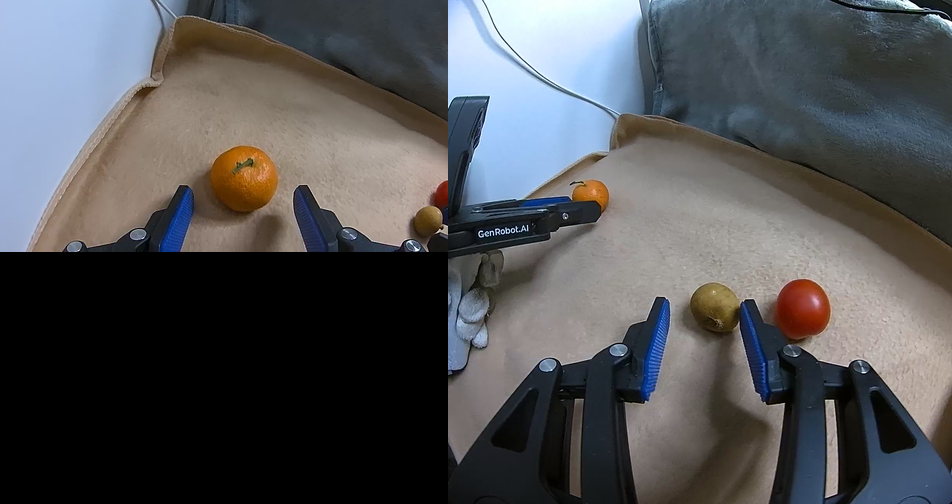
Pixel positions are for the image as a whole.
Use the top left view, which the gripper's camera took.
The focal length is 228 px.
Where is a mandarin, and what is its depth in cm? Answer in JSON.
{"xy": [244, 177], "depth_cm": 11.2}
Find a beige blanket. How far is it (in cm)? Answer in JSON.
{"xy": [341, 126], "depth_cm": 18.5}
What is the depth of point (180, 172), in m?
0.131
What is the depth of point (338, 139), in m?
0.176
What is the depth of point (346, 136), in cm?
18.0
